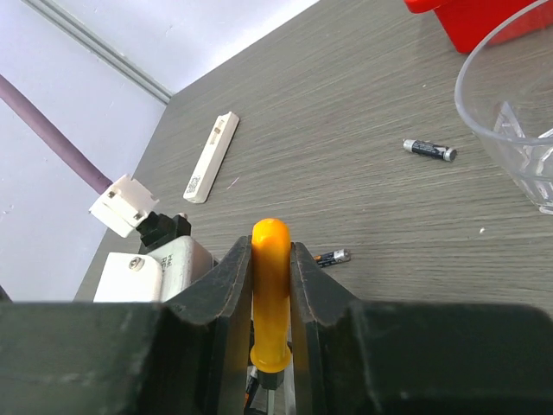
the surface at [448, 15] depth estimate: 25.0cm
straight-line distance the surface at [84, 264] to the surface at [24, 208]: 16.4cm
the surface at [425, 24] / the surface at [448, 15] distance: 9.6cm
